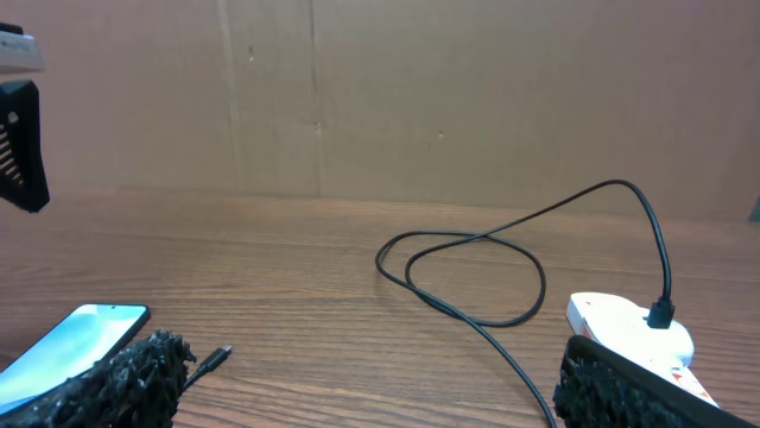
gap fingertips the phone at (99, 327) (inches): 15
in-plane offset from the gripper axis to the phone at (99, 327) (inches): 10 left and 7 down
